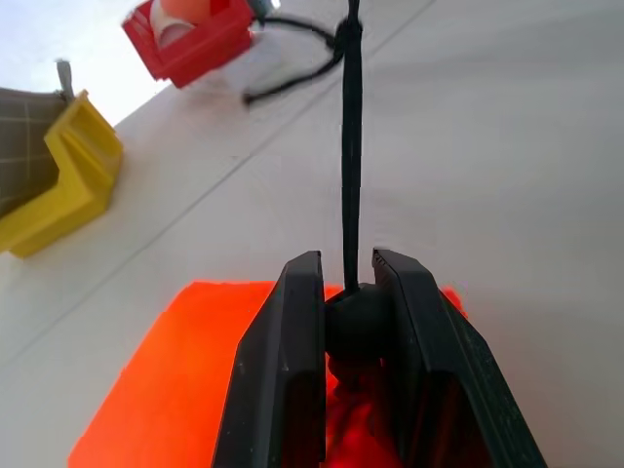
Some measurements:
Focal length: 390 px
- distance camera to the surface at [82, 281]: 277 mm.
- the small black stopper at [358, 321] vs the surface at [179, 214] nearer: The small black stopper at [358, 321].
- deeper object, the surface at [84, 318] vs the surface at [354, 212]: The surface at [84, 318].
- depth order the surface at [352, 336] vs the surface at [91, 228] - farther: The surface at [91, 228].
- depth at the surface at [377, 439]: 80 mm.
